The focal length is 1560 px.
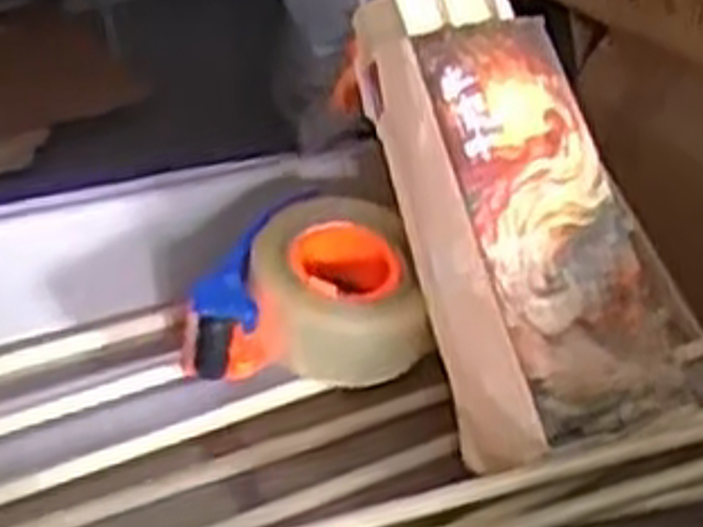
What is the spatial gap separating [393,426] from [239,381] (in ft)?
0.393

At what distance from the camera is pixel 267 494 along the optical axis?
107.4 centimetres

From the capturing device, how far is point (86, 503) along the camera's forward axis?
3.351 ft

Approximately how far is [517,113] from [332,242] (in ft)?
0.537

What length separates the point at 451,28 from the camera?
1.048 m

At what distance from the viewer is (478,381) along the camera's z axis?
3.459ft

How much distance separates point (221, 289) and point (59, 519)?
0.595 feet

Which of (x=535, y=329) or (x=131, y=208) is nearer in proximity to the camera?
(x=535, y=329)

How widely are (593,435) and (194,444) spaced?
26.6 centimetres

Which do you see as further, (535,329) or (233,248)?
(233,248)

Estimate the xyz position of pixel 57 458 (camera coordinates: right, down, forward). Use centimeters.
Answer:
(-19.7, 13.0, 104.6)

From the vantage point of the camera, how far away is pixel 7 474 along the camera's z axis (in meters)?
1.031

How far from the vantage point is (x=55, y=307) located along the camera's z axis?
108.0 cm

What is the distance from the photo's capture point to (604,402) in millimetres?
1021

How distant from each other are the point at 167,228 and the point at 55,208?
84 mm

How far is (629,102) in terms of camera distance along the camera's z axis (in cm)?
162.8

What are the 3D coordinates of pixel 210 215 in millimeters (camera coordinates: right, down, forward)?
(-103, -35, 1140)

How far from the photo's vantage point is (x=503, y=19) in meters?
1.100

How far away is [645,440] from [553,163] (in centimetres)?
19.6

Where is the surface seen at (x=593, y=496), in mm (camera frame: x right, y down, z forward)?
(163, 156, 1054)
